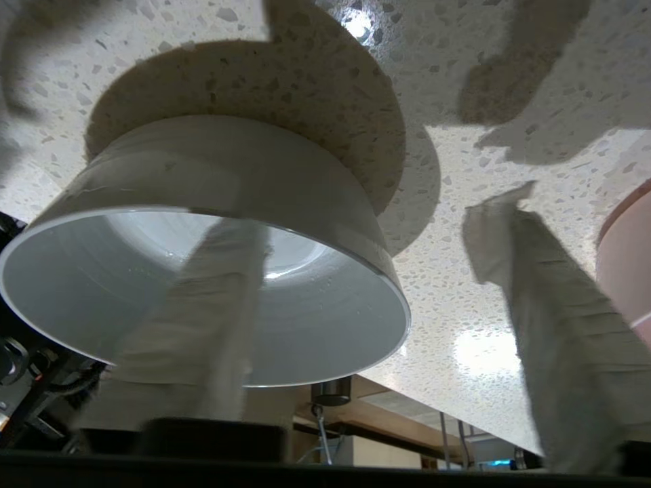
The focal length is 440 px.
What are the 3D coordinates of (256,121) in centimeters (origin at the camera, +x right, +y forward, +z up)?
(-2.1, 13.3, 3.7)

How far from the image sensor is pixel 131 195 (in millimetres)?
102

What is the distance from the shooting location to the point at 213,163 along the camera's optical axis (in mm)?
112

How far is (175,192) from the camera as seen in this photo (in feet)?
0.336

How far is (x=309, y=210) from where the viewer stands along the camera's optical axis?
0.112 meters

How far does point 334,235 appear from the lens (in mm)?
110

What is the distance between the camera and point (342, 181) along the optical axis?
0.135m

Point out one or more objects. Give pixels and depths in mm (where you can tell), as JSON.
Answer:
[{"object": "speckled counter", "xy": [482, 102]}, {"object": "pale grey-blue bowl", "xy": [224, 163], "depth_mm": 114}]

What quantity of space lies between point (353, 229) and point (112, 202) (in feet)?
0.194

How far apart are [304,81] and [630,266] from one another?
0.128 metres

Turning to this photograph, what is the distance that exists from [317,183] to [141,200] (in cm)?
4.6

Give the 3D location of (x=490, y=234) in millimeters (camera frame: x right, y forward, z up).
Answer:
(70, 182, 4)

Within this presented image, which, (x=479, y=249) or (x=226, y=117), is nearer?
(x=226, y=117)

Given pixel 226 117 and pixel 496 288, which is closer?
pixel 226 117

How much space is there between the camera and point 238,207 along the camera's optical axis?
10.3cm

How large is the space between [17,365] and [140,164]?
0.240 m

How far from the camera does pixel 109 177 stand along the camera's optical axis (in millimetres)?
110
